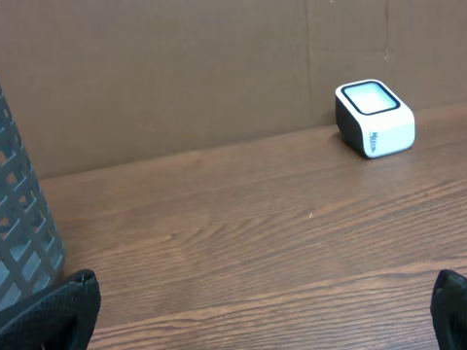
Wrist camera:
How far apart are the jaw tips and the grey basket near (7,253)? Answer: 24.7 centimetres
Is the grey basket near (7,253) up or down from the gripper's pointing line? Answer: down
